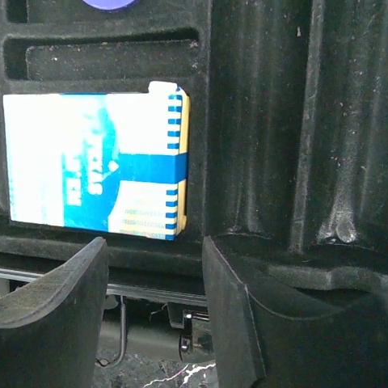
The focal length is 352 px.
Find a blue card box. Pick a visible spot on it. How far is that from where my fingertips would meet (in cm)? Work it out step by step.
Where the fingertips would meet: pixel (155, 242), depth ≈ 14.9 cm
Blue card box: pixel (95, 166), depth ≈ 16.8 cm
Forward = object depth - fingertip depth = 16.8 - 14.9 = 1.9 cm
Right of the fingertips ≈ -2.9 cm
Down from the fingertips ≈ -3.4 cm
Straight-line distance = √(forward² + right² + down²) = √(1.9² + (-2.9)² + (-3.4)²) = 4.9 cm
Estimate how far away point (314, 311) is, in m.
0.066
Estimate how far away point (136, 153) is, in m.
0.162
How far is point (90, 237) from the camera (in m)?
0.174
